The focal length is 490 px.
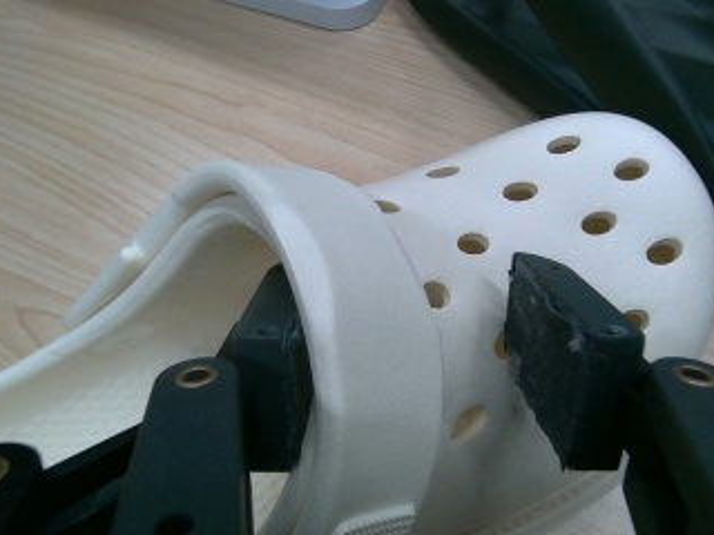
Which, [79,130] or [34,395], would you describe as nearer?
[34,395]

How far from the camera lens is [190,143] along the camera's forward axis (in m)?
0.226

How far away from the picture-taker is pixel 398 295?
0.254 feet

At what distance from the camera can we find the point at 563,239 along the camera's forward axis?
0.346 feet

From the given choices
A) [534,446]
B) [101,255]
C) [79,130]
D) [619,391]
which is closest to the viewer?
[619,391]

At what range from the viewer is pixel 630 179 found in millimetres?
118

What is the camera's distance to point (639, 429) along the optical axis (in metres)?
0.066

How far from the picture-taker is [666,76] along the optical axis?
0.547 feet

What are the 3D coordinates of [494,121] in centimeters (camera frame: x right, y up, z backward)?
(6.3, 6.7, -22.1)

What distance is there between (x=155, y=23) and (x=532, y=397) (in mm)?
280

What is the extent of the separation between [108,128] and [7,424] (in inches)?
5.54

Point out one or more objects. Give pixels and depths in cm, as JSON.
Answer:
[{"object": "folded-forward heel strap", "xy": [373, 324], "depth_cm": 7.4}]

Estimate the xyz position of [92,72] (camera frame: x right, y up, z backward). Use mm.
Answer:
(-136, 101, -253)

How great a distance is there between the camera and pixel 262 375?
0.069 m

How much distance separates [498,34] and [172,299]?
0.184m

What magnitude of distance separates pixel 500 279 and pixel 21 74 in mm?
276

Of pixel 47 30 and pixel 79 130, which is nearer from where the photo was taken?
pixel 79 130

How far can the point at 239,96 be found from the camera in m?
0.238
